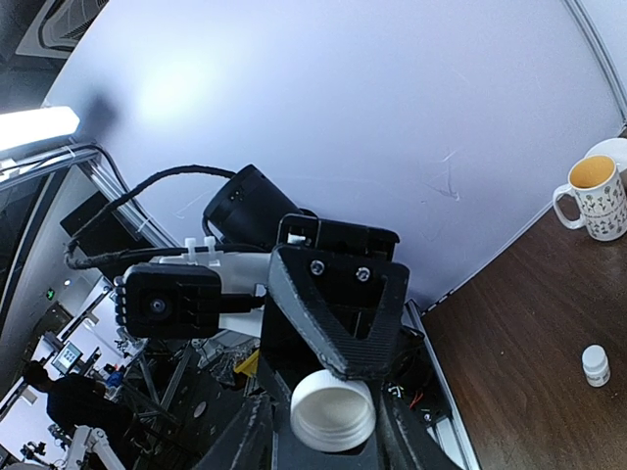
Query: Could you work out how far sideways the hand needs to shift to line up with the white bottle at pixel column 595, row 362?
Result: 31.3 centimeters right.
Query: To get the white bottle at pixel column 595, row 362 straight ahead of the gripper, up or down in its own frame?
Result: Down.
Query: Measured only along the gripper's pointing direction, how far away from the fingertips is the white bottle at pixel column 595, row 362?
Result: Approximately 12.3 centimeters.
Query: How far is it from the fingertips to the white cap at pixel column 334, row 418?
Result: Approximately 0.4 centimeters.
